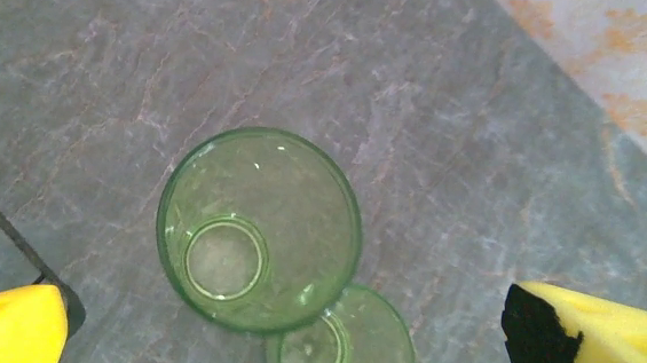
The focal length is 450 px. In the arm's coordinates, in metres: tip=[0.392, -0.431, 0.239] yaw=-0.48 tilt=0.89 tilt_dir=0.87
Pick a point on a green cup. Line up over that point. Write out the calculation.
Green cup: at (258, 228)
Going straight down, the gripper lands at: (226, 318)
Offset right in the picture: about 0.040 m
Offset up in the picture: about 0.064 m
Picture right, in the arm's axes = (cos(yaw), sin(yaw)) = (cos(-0.48), sin(-0.48)) = (0.887, -0.462)
Picture up, in the arm's axes = (-sin(yaw), cos(yaw)) = (0.462, 0.887)
Move = offset right * picture right + offset up * picture up = 0.040 * (0.887, -0.462) + 0.064 * (0.462, 0.887) = (0.065, 0.038) m
Goal = tip + move = (0.392, -0.431) + (0.065, 0.038) = (0.457, -0.393) m
Length of the move = sqrt(0.065^2 + 0.038^2) = 0.075 m
Lined up to begin with (within 0.02 m)? 0.075 >= 0.02, so no
